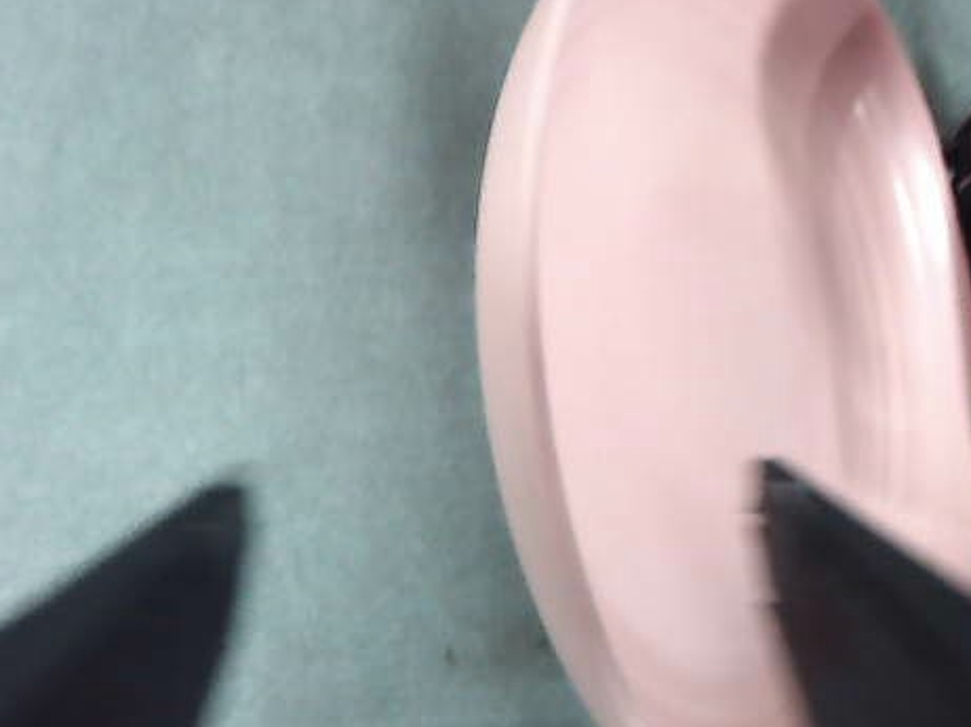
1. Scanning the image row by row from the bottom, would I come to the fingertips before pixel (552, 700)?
no
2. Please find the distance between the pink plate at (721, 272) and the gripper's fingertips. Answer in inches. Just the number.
5.2
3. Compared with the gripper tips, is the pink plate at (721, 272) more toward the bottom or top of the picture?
top
